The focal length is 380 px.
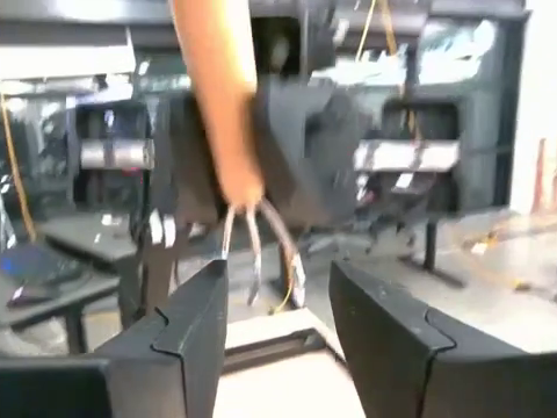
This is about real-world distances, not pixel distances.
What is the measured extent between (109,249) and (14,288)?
284 millimetres

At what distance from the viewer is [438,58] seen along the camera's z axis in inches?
171.13

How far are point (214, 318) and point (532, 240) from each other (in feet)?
15.937

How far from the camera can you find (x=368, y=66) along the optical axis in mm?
4038

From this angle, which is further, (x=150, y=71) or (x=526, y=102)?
(x=526, y=102)

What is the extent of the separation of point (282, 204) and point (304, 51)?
0.316 feet

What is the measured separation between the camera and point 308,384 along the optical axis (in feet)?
2.429

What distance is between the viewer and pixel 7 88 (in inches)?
116.48

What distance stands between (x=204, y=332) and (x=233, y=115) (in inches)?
2.21

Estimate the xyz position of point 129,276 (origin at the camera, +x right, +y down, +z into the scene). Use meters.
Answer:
(-0.454, 0.207, 1.110)

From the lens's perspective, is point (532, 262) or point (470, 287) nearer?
point (470, 287)

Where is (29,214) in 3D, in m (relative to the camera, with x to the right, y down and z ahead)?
(-2.265, 0.048, 3.232)

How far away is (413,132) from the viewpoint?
0.179 m

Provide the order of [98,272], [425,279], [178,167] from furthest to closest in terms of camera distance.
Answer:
1. [425,279]
2. [98,272]
3. [178,167]

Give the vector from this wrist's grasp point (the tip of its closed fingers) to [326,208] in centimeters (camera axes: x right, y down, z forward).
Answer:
(1.7, -1.9, 4.2)

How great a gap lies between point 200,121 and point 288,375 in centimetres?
76.1

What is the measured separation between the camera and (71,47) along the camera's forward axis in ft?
10.085

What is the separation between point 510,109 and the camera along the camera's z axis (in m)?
4.840

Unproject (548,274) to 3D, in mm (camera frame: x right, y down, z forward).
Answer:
(2262, 553, 3321)

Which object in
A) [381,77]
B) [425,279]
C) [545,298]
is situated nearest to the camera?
[545,298]

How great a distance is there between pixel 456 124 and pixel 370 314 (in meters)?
0.127

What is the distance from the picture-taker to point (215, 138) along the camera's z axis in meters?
0.103

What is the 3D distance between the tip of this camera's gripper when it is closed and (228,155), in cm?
3.8

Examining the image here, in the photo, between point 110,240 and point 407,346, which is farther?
point 110,240

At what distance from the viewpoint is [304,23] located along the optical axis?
18.8 cm

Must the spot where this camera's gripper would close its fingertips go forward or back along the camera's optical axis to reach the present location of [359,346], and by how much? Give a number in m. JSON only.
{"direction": "back", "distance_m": 0.023}

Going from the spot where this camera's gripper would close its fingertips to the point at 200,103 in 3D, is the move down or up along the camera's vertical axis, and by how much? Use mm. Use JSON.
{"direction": "up", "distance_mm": 46}
